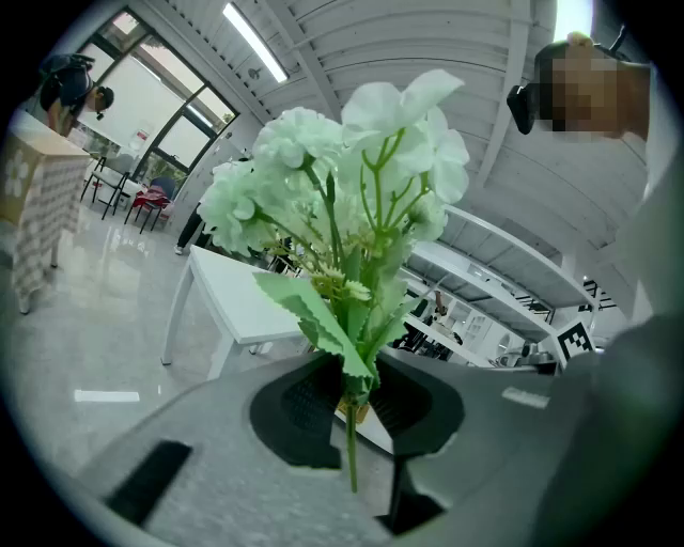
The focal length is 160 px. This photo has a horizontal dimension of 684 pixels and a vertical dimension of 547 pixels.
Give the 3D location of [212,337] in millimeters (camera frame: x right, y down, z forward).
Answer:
(-1166, 584, 1106)

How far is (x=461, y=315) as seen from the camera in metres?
5.234

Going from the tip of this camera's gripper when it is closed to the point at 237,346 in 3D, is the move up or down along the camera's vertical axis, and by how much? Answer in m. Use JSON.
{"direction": "down", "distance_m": 0.162}

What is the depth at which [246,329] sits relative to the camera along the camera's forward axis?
0.400m

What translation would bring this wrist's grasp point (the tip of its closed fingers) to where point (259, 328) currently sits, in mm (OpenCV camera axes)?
(-278, 128, 340)

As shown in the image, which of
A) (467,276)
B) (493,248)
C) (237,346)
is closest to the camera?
(237,346)

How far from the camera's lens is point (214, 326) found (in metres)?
1.224

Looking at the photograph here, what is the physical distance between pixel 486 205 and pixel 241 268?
2658 mm

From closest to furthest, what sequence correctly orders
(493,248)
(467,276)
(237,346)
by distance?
(237,346)
(467,276)
(493,248)

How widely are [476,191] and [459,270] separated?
1.455 metres

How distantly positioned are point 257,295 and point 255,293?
0.021 meters

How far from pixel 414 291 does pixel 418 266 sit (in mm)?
381

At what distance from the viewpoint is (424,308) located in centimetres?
115.5

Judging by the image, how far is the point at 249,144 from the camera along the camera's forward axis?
8.284 ft

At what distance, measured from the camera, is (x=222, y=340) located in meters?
0.379

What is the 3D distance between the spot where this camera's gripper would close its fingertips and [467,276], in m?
1.156

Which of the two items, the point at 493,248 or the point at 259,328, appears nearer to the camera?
the point at 259,328

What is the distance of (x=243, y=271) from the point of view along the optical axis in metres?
0.779

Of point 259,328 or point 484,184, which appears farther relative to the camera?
point 484,184

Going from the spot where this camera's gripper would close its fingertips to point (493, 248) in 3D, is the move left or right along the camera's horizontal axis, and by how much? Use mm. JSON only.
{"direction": "right", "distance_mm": 1337}

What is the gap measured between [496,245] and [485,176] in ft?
3.158

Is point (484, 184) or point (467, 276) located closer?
point (467, 276)

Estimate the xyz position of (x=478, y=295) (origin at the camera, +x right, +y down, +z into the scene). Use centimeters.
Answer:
(113.2, 21.8, 115.5)

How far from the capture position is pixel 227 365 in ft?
1.227

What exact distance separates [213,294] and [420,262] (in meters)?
1.455

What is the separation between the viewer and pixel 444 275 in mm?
1281

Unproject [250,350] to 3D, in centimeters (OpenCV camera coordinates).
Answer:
(-87.6, 74.3, 126.3)
